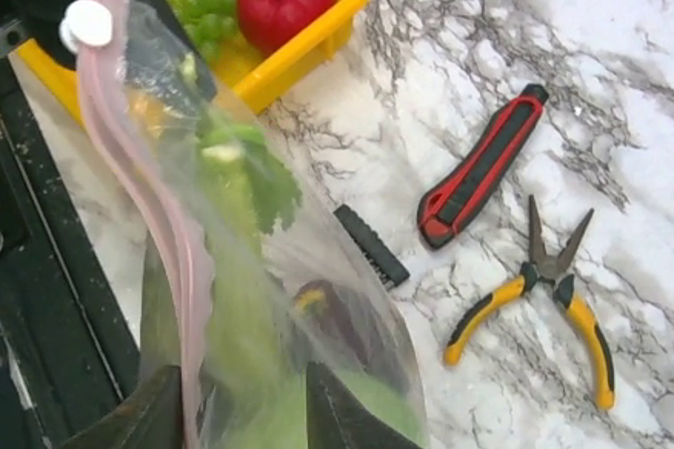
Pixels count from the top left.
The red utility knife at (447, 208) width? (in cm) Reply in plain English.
The red utility knife at (447, 208): about 3cm.
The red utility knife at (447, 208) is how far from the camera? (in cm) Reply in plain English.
Close to 45cm.
